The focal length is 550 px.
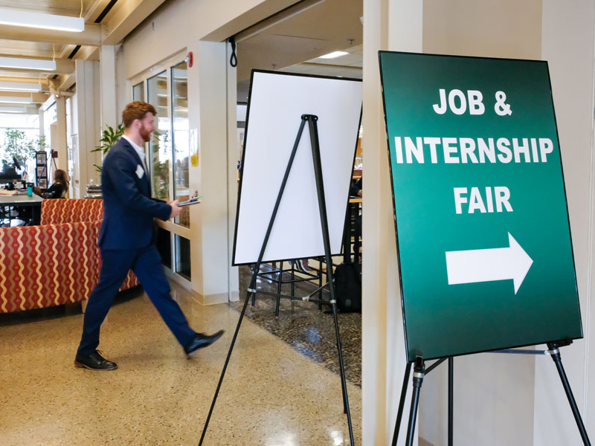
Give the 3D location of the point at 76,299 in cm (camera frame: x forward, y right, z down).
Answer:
(468, -186, 65)

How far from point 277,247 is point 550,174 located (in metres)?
1.33

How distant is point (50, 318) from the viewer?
4.65 m

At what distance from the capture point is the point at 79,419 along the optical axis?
2.76m

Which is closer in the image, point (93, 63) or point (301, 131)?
point (301, 131)

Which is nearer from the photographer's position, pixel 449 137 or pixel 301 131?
pixel 449 137

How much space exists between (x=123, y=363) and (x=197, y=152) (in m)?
2.16

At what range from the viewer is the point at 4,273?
14.3 ft

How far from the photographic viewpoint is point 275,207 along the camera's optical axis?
2528 mm

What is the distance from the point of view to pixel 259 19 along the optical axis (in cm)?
422

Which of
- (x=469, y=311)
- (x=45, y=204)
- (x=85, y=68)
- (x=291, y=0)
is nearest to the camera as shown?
(x=469, y=311)

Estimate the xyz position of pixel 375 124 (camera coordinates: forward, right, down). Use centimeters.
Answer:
(200, 28, -36)

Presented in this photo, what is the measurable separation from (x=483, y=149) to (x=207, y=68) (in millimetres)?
3771

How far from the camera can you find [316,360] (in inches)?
140

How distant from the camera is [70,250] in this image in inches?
181

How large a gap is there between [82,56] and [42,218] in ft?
13.4

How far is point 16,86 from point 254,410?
11.0m

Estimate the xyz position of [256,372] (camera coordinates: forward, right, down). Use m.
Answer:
(3.35, -0.25, 0.91)

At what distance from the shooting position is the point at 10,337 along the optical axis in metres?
4.12

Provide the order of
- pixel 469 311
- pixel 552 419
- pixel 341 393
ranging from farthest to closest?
pixel 341 393 → pixel 552 419 → pixel 469 311

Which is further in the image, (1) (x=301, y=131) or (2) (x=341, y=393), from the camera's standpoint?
(2) (x=341, y=393)

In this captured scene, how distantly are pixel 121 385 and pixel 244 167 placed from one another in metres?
1.58

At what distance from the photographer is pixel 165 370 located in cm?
341
